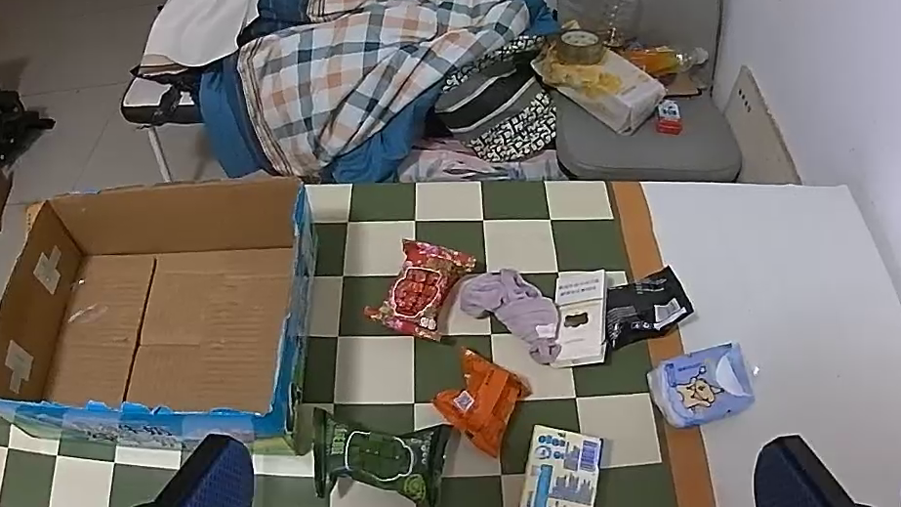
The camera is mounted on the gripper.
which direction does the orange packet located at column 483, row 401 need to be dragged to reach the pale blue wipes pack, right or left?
right

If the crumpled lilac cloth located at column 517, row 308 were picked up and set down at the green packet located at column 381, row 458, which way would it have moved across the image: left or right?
left

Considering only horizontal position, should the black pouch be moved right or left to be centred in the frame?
left

